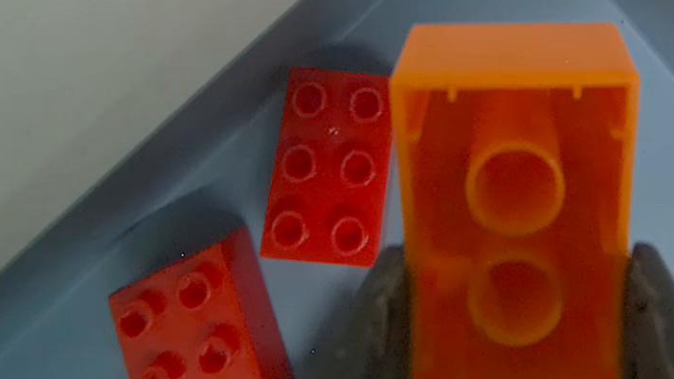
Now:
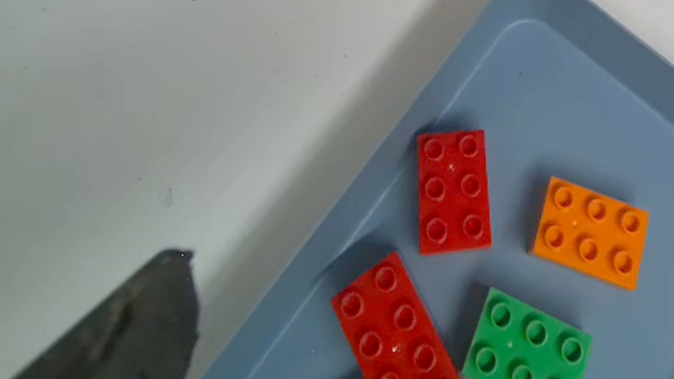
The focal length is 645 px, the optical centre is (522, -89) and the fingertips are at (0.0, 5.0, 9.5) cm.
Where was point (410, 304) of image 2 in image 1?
[224, 338]
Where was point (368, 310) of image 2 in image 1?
[157, 332]
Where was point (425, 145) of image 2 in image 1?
[297, 89]
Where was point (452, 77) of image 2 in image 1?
out of view
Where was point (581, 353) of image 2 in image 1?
out of view
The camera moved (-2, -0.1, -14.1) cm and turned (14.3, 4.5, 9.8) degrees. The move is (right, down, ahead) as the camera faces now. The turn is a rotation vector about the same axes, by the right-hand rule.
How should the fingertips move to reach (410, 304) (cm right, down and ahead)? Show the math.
In image 1: (224, 338)
Lens distortion: small
Corrected for the turn = (224, 338) rotated by (-14.3, -4.5, -9.8) degrees = (190, 721)
Parallax in y = 721 − 304 = 417 px
Pixels from centre = 721 − (-89) = 810 px
Depth = (focal length × move down − pixels from centre × move ahead) ÷ parallax = (645 × (-0.1) − 810 × (-14.1)) ÷ 417 = (-64.5 − (-11421)) ÷ 417 = 11356.5 ÷ 417 = 27.2 cm
Right of the camera ≈ -4.7 cm
Down from the camera ≈ 15.6 cm
Offset = (right, down, depth) − fingertips = (-4.7, 15.6, 27.2) − (0.0, 5.0, 9.5) = (-4.7, 10.6, 17.7) cm
Between the fingers? no
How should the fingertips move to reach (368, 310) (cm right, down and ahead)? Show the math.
In image 1: (157, 332)
Lens distortion: small
Corrected for the turn = (157, 332) rotated by (-14.3, -4.5, -9.8) degrees = (98, 736)
Parallax in y = 736 − 310 = 426 px
Pixels from centre = 736 − (-89) = 825 px
Depth = (focal length × move down − pixels from centre × move ahead) ÷ parallax = (645 × (-0.1) − 825 × (-14.1)) ÷ 426 = (-64.5 − (-11632.5)) ÷ 426 = 11568 ÷ 426 = 27.2 cm
Right of the camera ≈ -6.4 cm
Down from the camera ≈ 15.8 cm
Offset = (right, down, depth) − fingertips = (-6.4, 15.8, 27.2) − (0.0, 5.0, 9.5) = (-6.4, 10.8, 17.7) cm
Between the fingers? no
